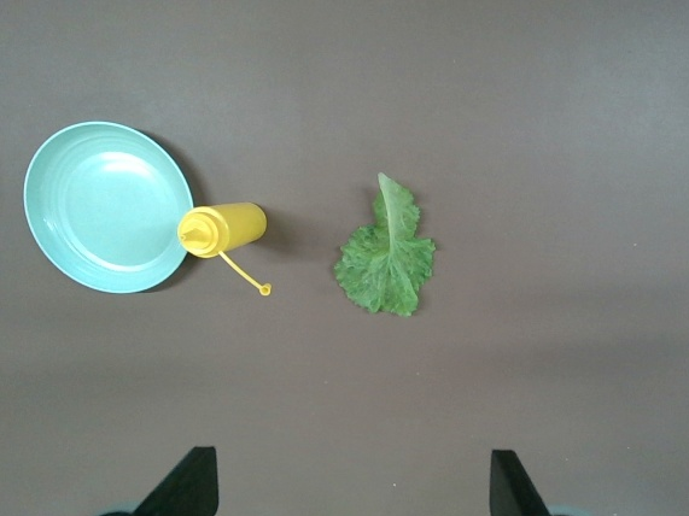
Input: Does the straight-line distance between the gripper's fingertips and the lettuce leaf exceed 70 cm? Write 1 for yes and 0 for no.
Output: 0
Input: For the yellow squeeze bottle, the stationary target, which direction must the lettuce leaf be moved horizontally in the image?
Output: left
